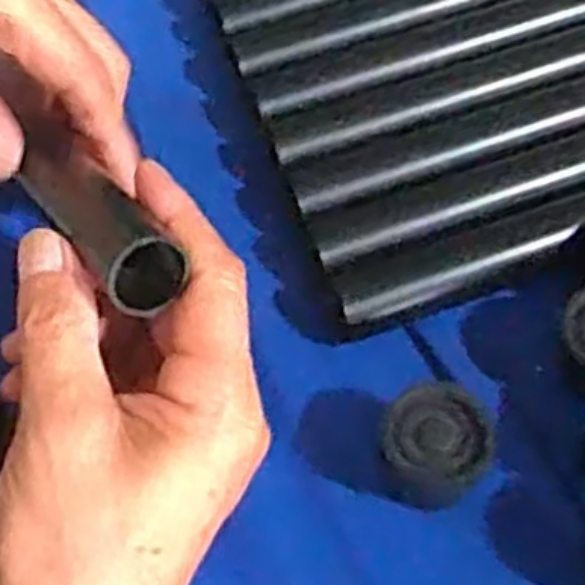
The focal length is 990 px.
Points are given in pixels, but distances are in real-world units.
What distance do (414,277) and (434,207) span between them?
0.034 m

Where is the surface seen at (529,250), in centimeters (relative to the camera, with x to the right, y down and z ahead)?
(8.7, -1.5, 37.0)

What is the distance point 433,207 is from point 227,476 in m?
0.152

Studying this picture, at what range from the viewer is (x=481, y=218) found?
0.374 m

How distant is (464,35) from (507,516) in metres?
0.206

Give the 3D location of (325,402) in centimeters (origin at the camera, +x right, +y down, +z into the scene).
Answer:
(1.2, 4.0, 35.8)

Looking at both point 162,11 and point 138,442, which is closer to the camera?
point 138,442

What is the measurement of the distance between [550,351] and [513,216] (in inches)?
2.05

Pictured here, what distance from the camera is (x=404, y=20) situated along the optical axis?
0.430 metres

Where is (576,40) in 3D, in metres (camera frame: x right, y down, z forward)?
(0.119, -0.105, 0.422)

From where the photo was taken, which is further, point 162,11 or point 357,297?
point 162,11

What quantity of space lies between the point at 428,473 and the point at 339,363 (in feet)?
0.210

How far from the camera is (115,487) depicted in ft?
0.869

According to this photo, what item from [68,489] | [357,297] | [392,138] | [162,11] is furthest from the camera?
[162,11]

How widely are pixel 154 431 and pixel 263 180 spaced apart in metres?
0.156

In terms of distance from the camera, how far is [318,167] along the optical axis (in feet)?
1.277

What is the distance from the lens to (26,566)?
10.39 inches

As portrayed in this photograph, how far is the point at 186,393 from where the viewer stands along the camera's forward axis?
10.74 inches

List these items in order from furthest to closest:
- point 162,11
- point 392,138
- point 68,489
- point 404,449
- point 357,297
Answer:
point 162,11 → point 392,138 → point 357,297 → point 404,449 → point 68,489

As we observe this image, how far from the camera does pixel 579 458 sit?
0.342 meters

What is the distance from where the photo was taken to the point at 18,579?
26.4 centimetres

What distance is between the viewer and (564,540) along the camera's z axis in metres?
0.326
